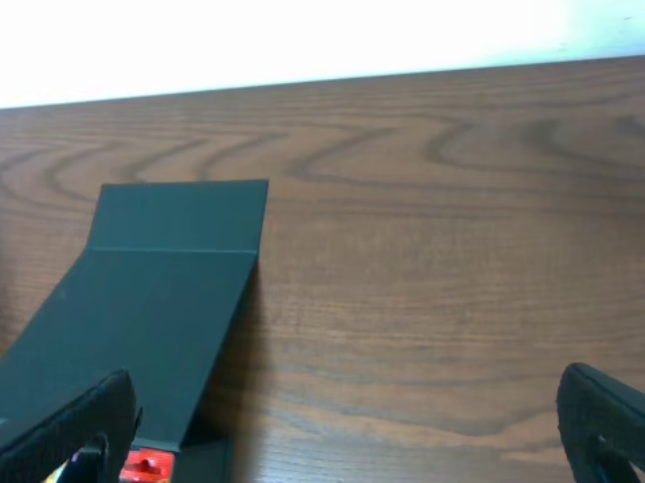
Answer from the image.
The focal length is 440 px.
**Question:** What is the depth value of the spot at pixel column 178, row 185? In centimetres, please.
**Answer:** About 47.1 cm from the camera.

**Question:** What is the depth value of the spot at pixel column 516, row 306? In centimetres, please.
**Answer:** About 34.8 cm from the camera.

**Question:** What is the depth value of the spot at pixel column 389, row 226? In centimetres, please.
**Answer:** About 39.8 cm from the camera.

